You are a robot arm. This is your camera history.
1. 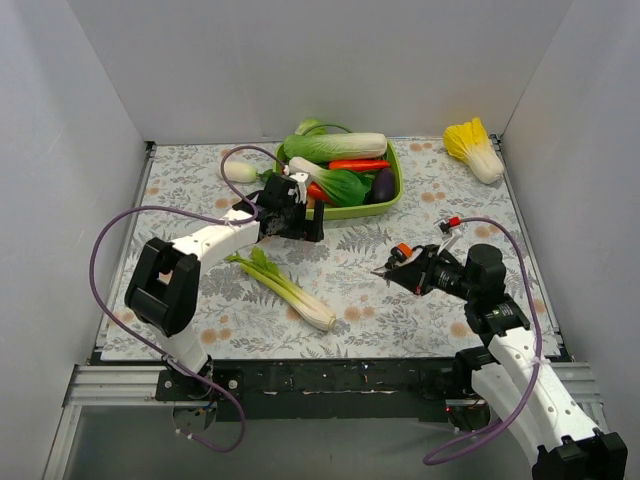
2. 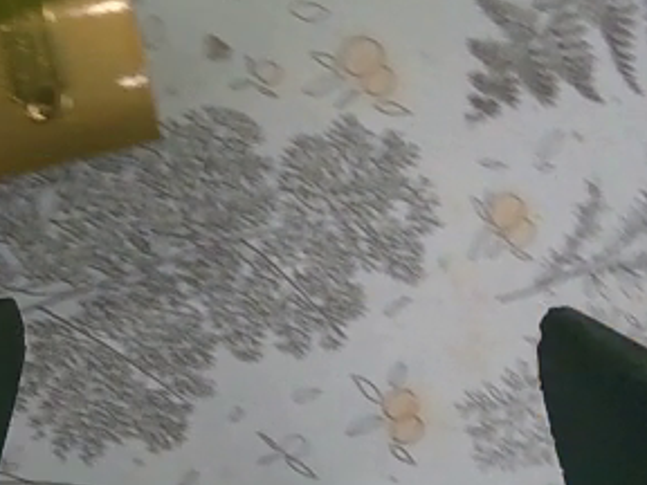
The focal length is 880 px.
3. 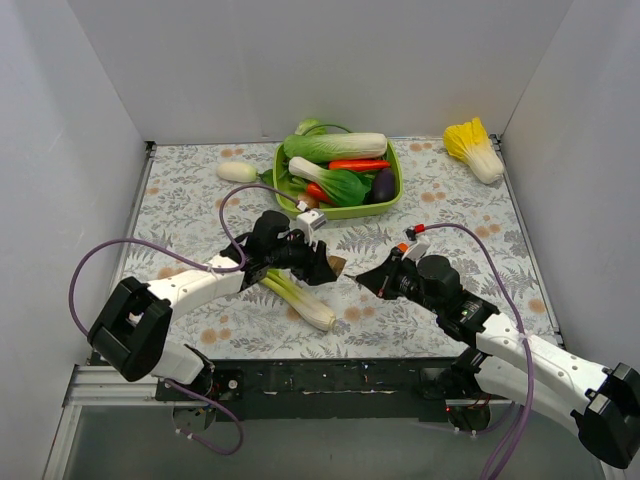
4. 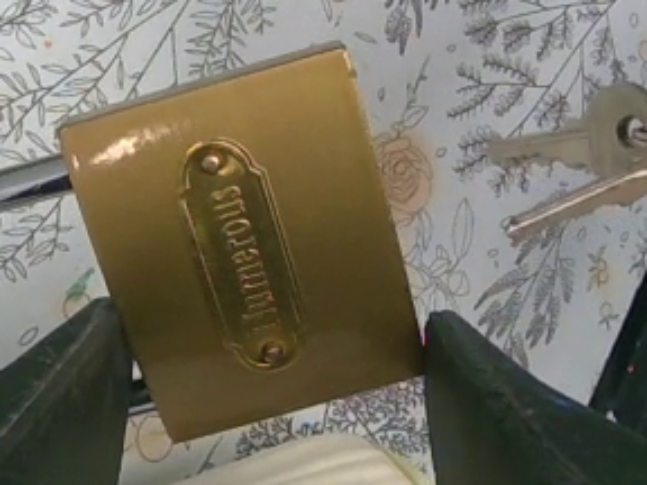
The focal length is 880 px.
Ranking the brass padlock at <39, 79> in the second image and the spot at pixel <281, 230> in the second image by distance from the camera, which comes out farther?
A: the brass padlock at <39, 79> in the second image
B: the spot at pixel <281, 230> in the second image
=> B
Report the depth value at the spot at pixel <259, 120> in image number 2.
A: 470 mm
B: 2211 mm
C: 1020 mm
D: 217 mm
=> D
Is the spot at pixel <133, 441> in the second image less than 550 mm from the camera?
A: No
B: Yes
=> B
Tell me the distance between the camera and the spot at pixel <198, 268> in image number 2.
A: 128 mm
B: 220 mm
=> B
